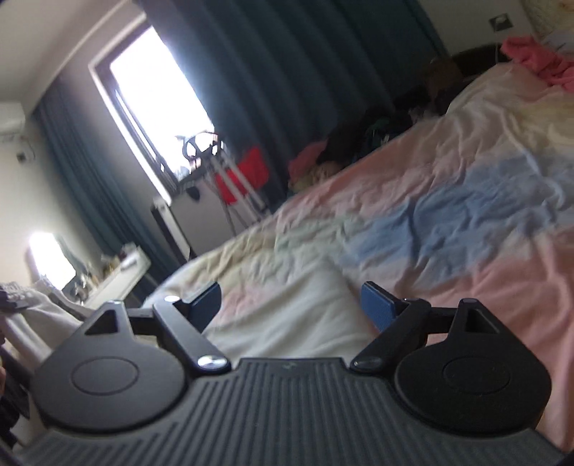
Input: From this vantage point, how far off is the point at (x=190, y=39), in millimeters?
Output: Approximately 1431mm
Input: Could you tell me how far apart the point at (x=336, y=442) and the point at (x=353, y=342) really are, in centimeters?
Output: Approximately 22.5cm
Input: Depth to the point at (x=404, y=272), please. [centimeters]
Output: Approximately 31.7cm
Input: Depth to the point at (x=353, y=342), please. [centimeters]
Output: Approximately 23.9cm
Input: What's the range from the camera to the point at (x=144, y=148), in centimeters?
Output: Approximately 187.5cm
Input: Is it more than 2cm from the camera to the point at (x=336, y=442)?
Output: Yes
